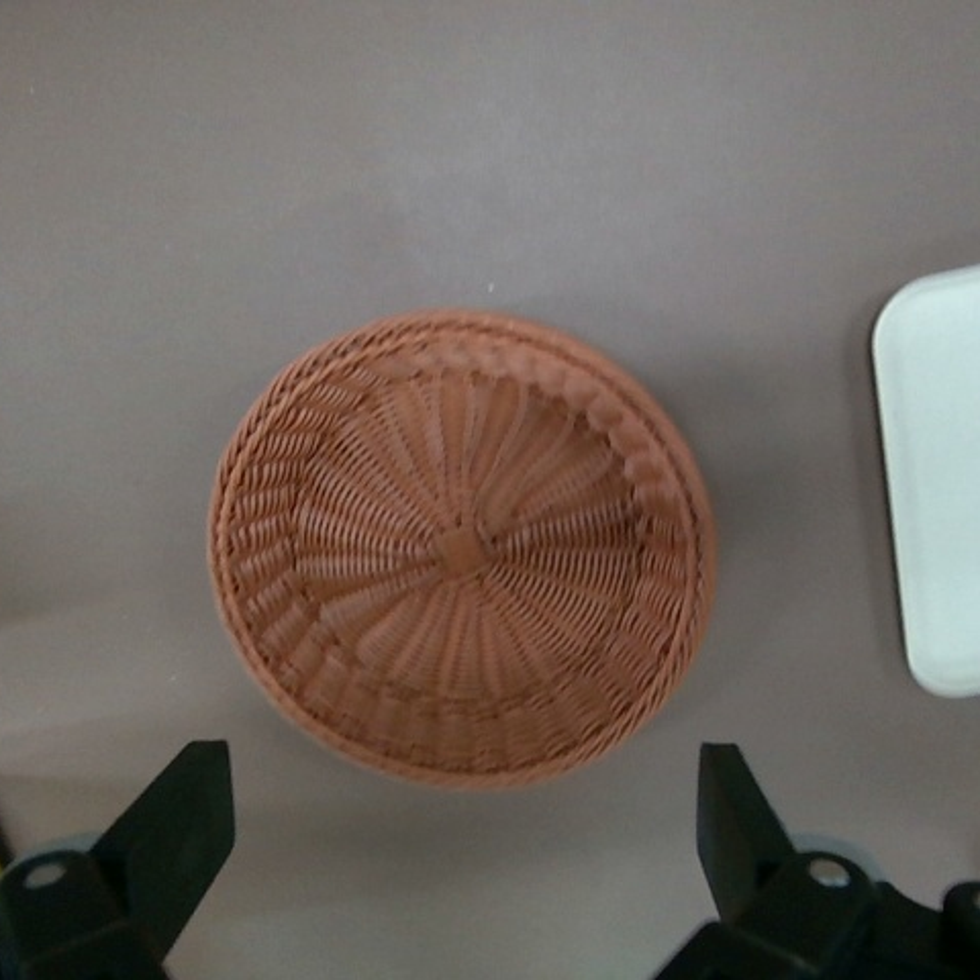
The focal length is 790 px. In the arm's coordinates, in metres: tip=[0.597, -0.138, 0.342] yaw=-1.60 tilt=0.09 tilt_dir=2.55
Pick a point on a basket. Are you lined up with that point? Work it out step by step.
Basket: at (464, 540)
Where the gripper would land: (533, 457)
Error right in the image ~ -0.043 m
Error up in the image ~ -0.052 m
Image right, in the arm's axes = (cos(yaw), sin(yaw)) = (cos(-1.60), sin(-1.60)) = (-0.029, -1.000)
Image up, in the arm's axes = (-sin(yaw), cos(yaw)) = (1.000, -0.029)
Move = error right * image right + error up * image up = -0.043 * (-0.029, -1.000) + (-0.052) * (1.000, -0.029) = (-0.051, 0.045) m
Goal = tip + move = (0.597, -0.138) + (-0.051, 0.045) = (0.546, -0.093) m
Length of the move = sqrt((-0.051)**2 + 0.045**2) = 0.068 m
Lined up (within 0.02 m)? 0.068 >= 0.02, so no
